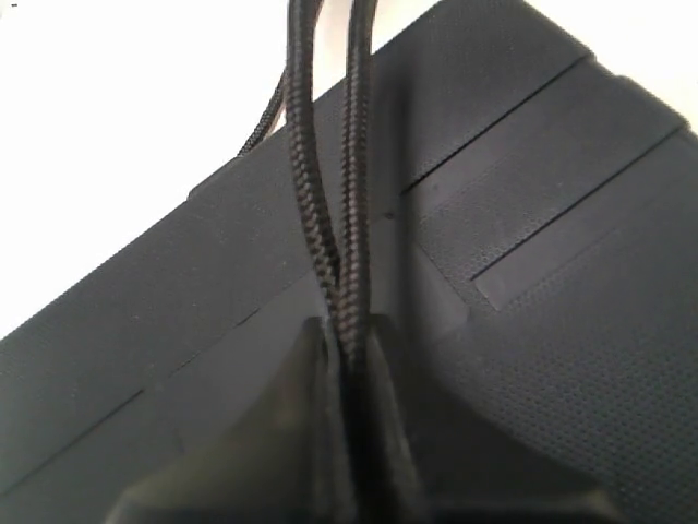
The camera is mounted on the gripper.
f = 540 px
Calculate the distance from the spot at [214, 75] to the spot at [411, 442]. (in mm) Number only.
300
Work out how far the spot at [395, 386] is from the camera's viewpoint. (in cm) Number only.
8.4
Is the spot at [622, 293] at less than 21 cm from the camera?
Yes.
